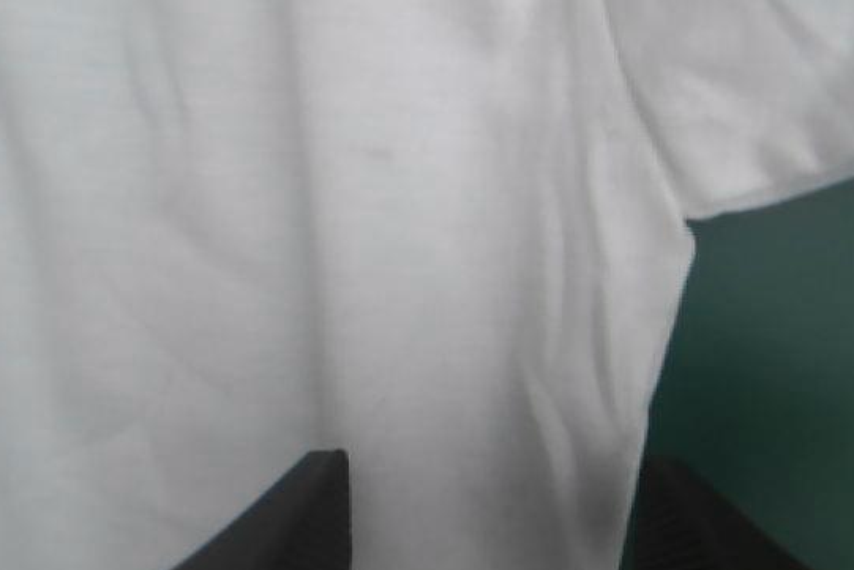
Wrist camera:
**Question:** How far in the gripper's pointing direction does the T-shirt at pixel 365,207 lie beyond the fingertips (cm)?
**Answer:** 3.7 centimeters

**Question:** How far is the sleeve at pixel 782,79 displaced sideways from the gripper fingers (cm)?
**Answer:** Right by 4.8 centimeters

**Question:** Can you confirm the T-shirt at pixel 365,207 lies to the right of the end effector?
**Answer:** No

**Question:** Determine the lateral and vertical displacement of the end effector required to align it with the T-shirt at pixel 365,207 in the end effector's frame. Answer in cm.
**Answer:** Left by 2.3 centimeters and up by 3.9 centimeters

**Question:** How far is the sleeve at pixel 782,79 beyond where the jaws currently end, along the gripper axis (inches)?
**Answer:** 1.3 inches

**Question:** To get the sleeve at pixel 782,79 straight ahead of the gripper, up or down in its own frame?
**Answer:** Up

